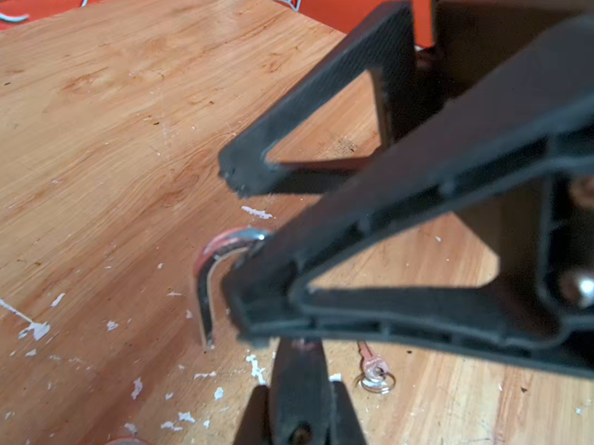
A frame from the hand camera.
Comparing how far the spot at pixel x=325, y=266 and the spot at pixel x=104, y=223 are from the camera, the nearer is the spot at pixel x=325, y=266.
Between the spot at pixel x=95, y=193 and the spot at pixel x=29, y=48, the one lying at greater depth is the spot at pixel x=29, y=48.
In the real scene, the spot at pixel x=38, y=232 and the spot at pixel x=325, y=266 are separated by 30 cm, point to point.
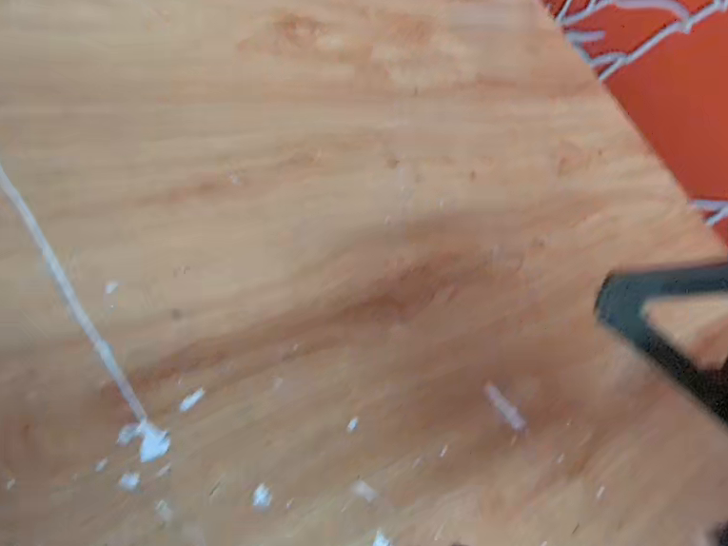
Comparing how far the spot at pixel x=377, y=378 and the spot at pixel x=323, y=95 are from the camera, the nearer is the spot at pixel x=377, y=378.
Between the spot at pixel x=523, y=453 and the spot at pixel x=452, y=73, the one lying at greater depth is the spot at pixel x=452, y=73.
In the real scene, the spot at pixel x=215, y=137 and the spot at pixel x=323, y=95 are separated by 9 cm, point to point.
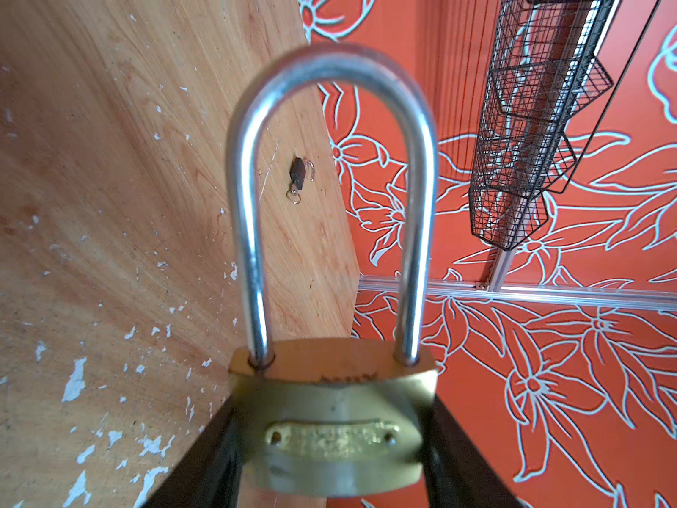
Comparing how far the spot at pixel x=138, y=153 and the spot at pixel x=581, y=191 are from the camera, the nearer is the spot at pixel x=138, y=153.
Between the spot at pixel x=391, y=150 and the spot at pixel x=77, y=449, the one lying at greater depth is the spot at pixel x=391, y=150.
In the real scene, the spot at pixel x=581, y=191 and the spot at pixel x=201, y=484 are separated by 74 cm, point to point.
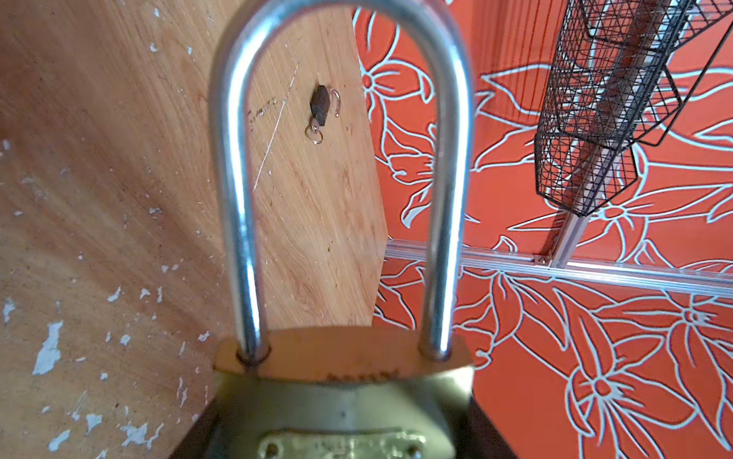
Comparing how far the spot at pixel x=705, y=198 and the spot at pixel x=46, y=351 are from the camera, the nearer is the spot at pixel x=46, y=351.
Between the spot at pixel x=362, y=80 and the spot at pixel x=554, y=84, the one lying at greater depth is the spot at pixel x=362, y=80.
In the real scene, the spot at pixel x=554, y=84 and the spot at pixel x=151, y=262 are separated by 52 cm, point to point.
